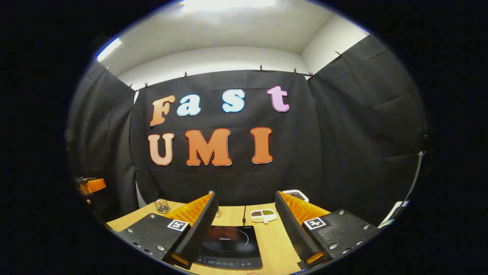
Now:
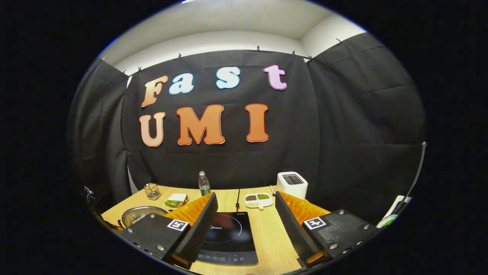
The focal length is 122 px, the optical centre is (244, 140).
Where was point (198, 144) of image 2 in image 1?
[206, 166]
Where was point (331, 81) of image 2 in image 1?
[331, 100]
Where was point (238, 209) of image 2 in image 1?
[244, 223]
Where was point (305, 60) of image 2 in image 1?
[307, 77]
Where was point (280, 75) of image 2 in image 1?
[283, 97]
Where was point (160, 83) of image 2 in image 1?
[167, 103]
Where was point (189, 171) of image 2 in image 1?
[197, 190]
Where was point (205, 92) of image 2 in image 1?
[212, 115]
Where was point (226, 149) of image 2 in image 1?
[233, 170]
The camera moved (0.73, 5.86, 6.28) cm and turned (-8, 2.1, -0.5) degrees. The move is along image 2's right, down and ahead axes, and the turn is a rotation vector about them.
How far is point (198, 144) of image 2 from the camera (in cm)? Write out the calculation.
In image 1: (206, 166)
Lens distortion: too large to triangulate
Estimated depth ≈ 84.6 cm
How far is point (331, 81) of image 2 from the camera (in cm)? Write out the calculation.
In image 1: (331, 100)
Lens distortion: too large to triangulate
Estimated depth ≈ 70.8 cm
